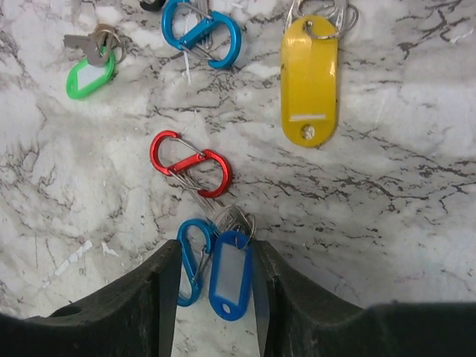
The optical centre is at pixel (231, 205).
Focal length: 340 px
**How is the yellow key tag positioned relative to the gripper's fingertips? Answer with x, y, z in inches, where the camera axes are x right, y down, z forward.**
[1.4, -2.9, -0.8]

